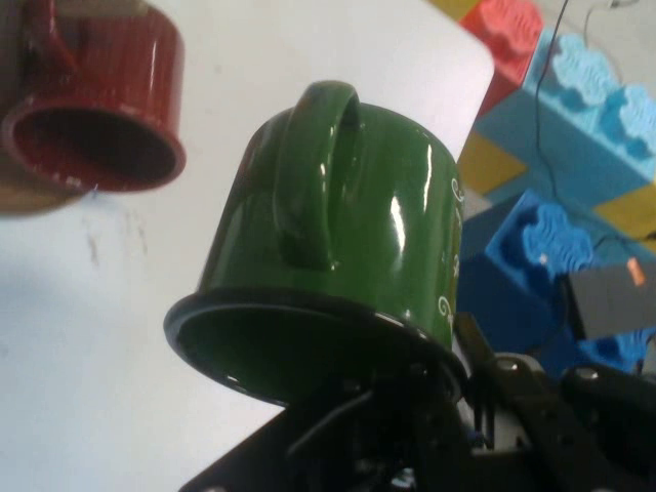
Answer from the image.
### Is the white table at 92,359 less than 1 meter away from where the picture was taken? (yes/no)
Yes

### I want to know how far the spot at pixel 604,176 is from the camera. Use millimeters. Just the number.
1153

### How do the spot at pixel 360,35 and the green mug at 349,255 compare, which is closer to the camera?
green mug at 349,255

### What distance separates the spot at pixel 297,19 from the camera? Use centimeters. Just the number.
55.7

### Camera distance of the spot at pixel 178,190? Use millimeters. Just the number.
465

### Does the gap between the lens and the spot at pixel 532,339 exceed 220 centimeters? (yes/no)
No

